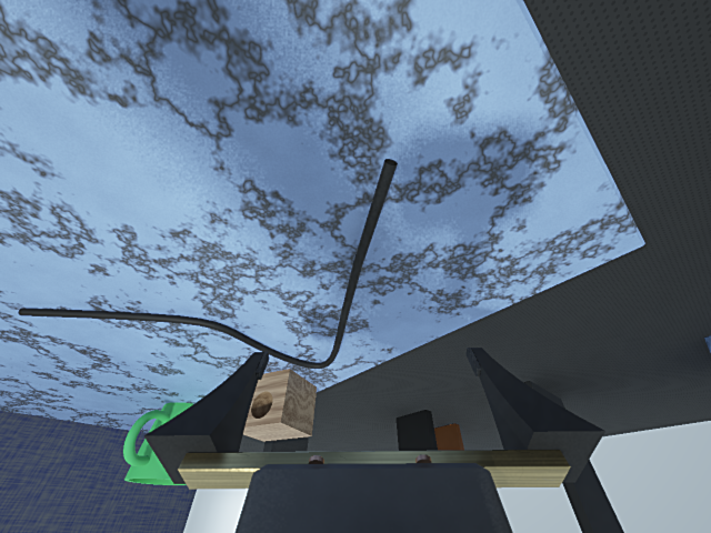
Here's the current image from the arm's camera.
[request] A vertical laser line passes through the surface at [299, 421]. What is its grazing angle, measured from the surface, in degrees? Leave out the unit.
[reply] 0
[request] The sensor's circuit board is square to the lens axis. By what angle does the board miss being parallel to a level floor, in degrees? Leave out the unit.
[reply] 47
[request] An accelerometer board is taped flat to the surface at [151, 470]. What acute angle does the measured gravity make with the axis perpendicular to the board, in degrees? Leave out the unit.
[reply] 89
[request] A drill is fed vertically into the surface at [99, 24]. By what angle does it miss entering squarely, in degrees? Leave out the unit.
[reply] 0
